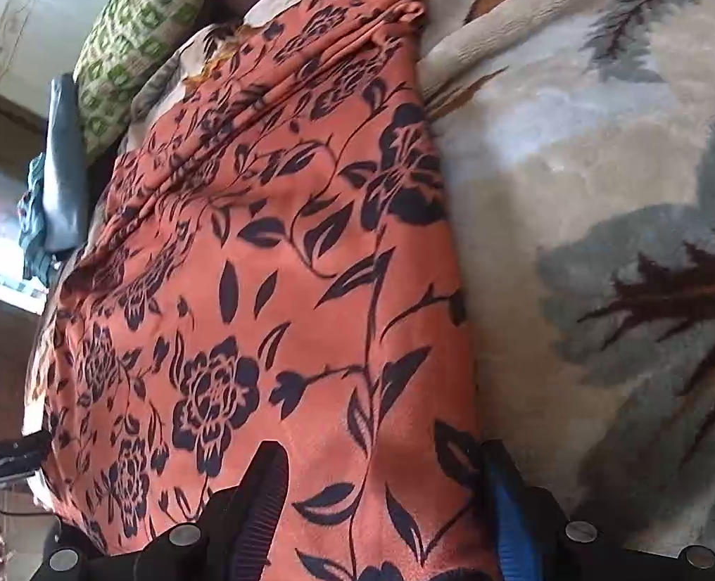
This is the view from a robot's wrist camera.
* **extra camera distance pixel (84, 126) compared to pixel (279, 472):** 21 inches.
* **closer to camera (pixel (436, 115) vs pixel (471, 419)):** Pixel (471, 419).
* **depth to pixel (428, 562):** 4 inches.
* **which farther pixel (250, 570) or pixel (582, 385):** Pixel (582, 385).
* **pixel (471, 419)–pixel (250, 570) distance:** 3 inches.
